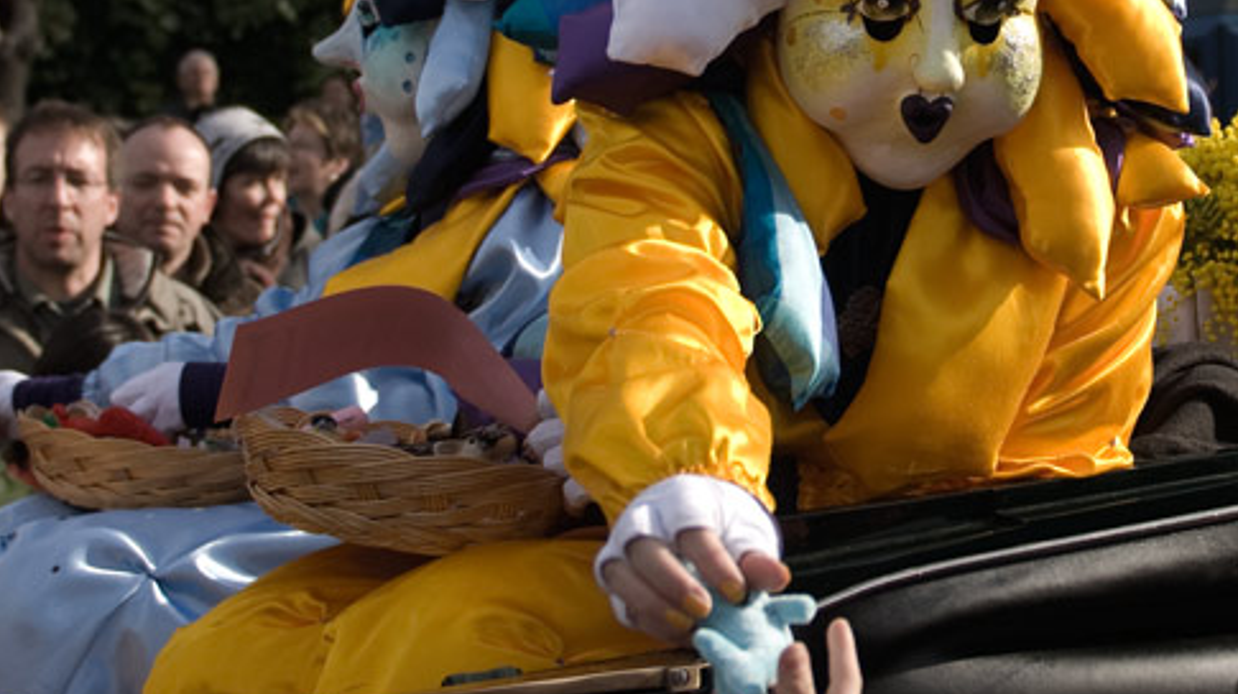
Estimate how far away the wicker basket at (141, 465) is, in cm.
353.1
